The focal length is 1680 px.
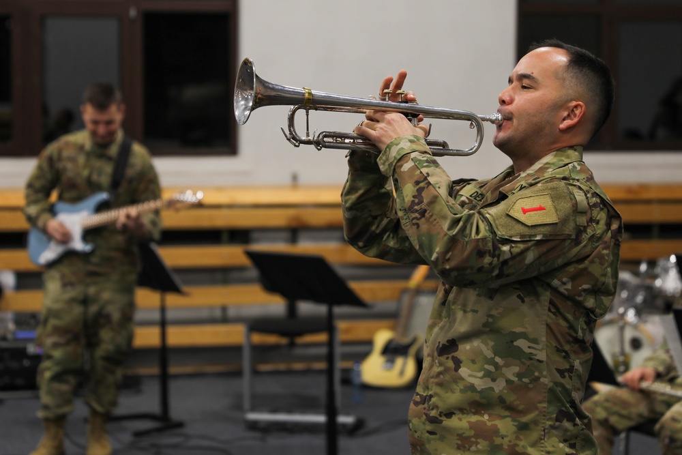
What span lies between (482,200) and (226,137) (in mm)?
9368

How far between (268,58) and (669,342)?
23.1 feet

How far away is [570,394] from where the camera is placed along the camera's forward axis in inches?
152

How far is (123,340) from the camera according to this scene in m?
8.86

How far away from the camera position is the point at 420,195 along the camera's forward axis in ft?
11.8

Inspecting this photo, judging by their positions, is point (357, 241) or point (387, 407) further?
point (387, 407)

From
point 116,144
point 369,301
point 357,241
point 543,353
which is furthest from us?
point 369,301

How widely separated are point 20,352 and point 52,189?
217 cm

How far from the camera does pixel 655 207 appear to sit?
42.0 feet

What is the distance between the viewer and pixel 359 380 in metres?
11.3

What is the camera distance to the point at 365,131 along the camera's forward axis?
399cm

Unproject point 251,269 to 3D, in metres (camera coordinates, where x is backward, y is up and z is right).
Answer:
(-12.41, -0.31, -0.66)

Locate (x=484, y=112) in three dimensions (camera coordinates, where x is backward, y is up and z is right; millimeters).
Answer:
(-13016, 895, 1115)

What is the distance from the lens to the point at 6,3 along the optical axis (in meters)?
12.7

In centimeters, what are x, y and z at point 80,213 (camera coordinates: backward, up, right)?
(-901, 8, -140)

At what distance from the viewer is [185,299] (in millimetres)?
12195

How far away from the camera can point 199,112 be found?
44.4 feet

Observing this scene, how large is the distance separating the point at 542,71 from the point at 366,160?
59 cm

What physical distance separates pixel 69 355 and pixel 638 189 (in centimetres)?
574

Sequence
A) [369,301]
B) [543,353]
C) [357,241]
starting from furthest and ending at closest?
[369,301] → [357,241] → [543,353]

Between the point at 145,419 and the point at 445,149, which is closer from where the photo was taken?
the point at 445,149

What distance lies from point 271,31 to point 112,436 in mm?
4290

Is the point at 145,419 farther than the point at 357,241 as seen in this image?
Yes
